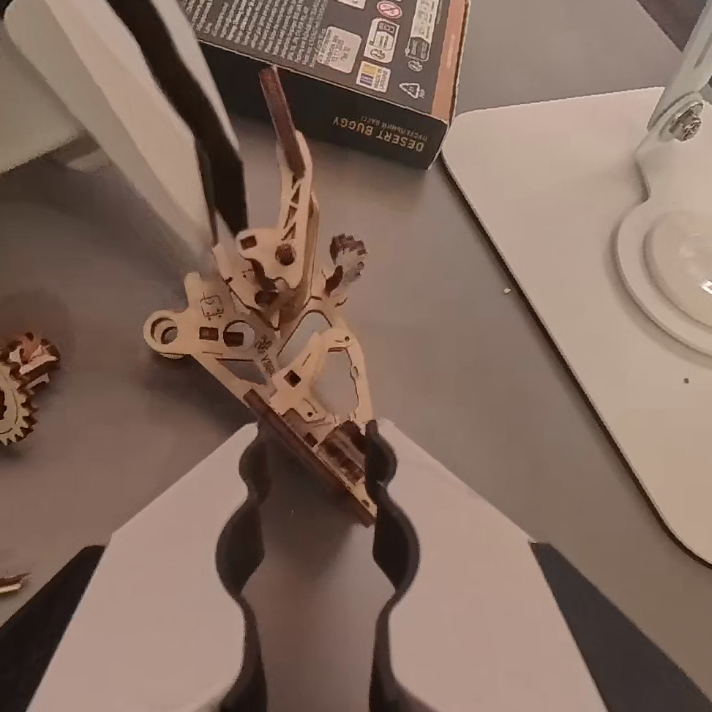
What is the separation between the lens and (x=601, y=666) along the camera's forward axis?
69 millimetres

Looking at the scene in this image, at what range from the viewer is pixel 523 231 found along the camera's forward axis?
0.267 meters

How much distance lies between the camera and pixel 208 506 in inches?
3.79

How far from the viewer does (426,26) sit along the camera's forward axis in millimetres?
293

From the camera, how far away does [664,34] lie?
0.389 meters

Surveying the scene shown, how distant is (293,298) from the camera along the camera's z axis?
0.537ft

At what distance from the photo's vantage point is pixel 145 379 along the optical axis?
7.54 inches

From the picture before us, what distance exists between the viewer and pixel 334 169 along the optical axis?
26.8 centimetres

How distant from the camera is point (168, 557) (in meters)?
0.084
